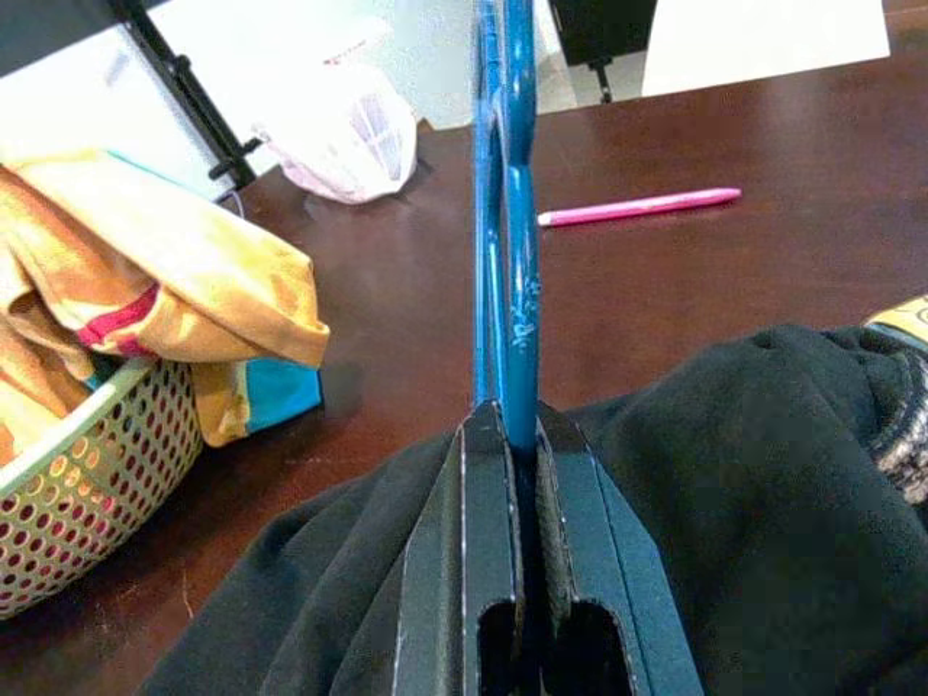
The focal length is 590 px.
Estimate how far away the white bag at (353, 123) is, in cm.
63.0
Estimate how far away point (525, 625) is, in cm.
6.8
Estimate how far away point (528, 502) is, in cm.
8.5
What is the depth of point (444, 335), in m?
0.375
